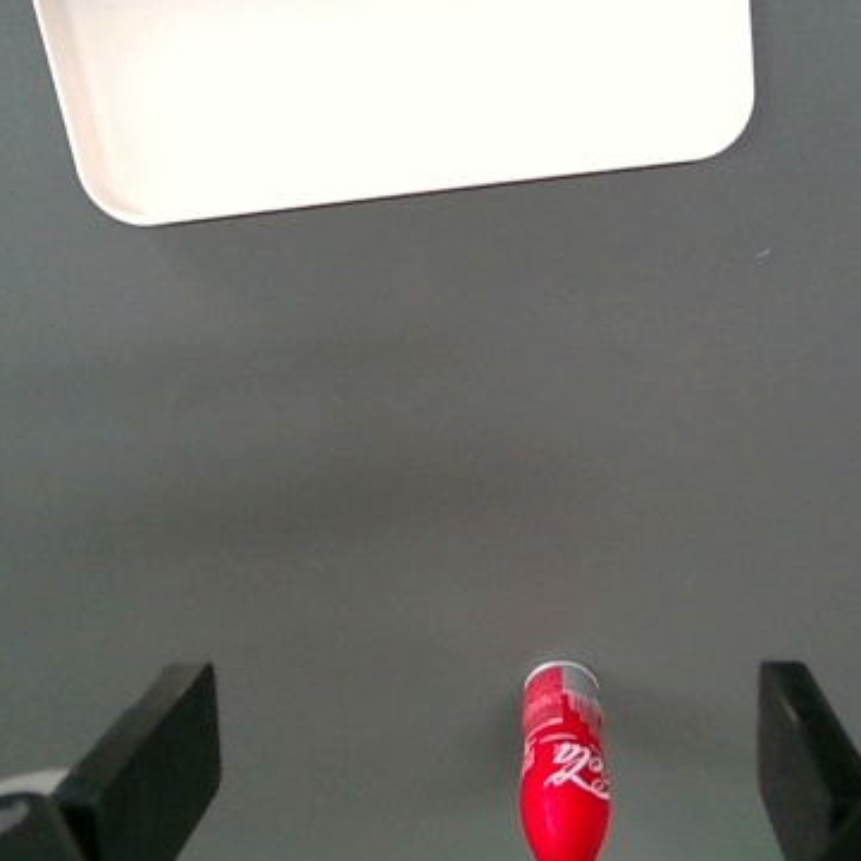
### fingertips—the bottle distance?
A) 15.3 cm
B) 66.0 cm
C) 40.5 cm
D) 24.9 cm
C) 40.5 cm

